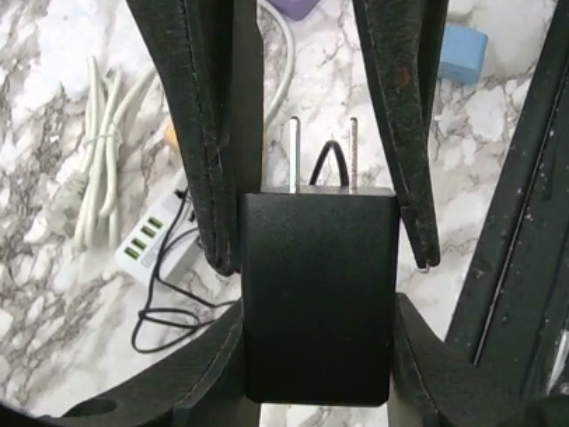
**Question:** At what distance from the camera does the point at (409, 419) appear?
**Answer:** 3.1 in

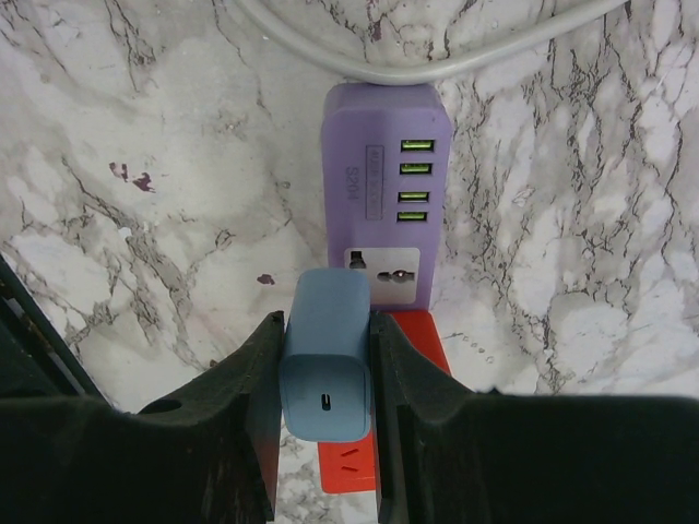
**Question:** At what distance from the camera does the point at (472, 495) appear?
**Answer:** 1.3 in

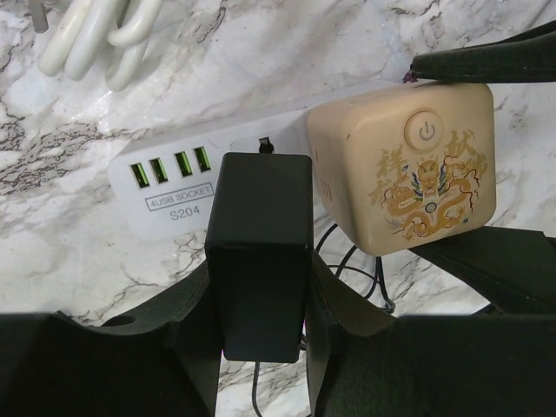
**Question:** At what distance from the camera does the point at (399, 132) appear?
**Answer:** 4.4 in

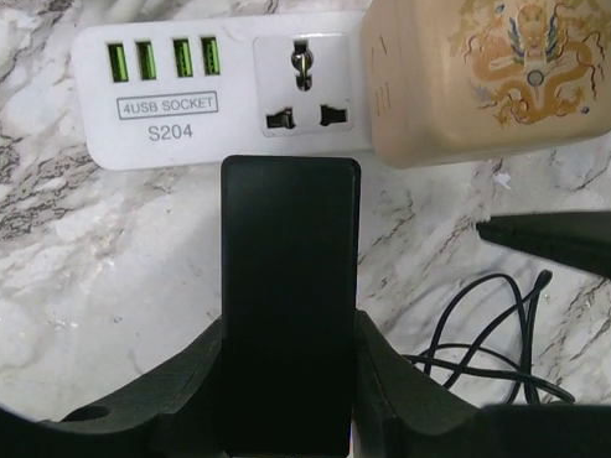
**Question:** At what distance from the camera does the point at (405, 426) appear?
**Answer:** 2.4 in

